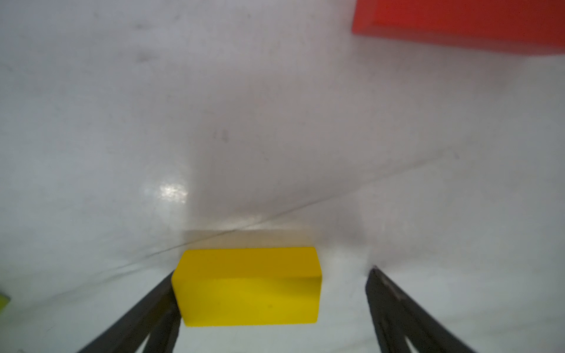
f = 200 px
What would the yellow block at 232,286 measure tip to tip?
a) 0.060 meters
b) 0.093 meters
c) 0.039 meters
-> a
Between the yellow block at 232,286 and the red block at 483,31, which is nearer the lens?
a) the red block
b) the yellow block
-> a
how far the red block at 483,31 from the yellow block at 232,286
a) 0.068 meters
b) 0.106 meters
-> b
